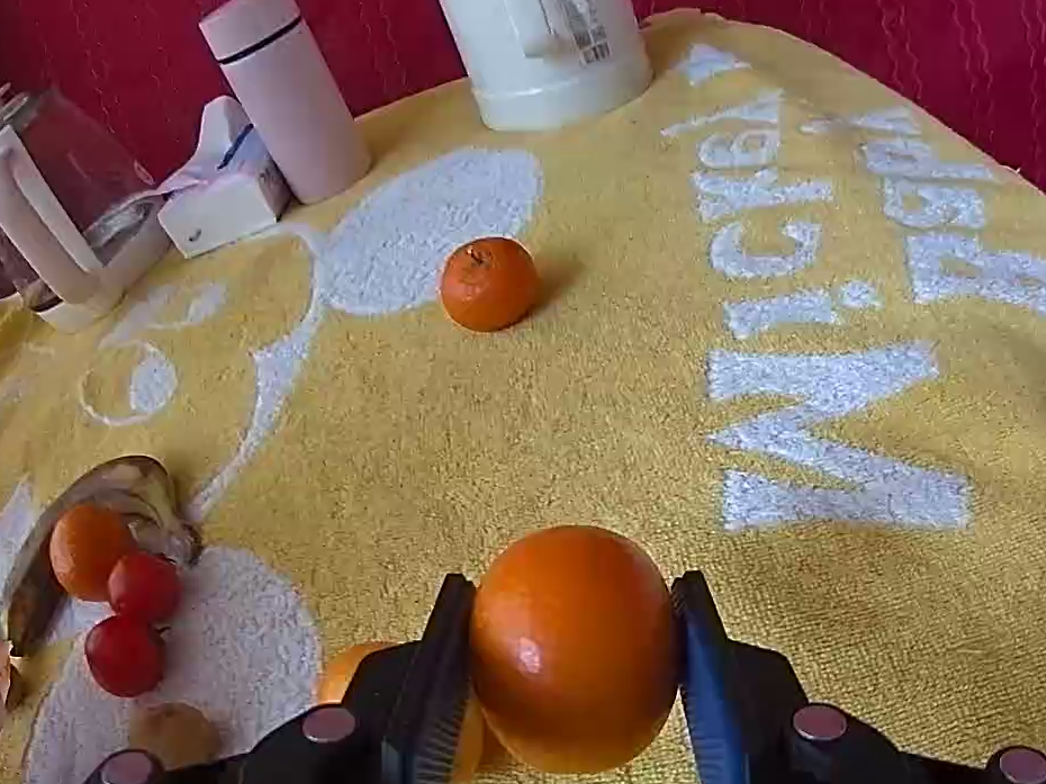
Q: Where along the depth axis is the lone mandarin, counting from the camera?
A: Around 266 mm.
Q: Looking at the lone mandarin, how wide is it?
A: Around 41 mm.
